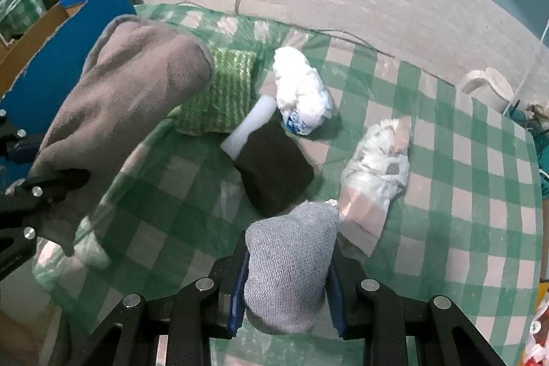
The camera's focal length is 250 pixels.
width of the black cloth located at (275,167) in scene (inches):
2.2
depth at the white jug (inches):
18.4
closest to lens, the grey knitted cloth located at (290,266) or the green knitted cloth located at (222,95):
grey knitted cloth
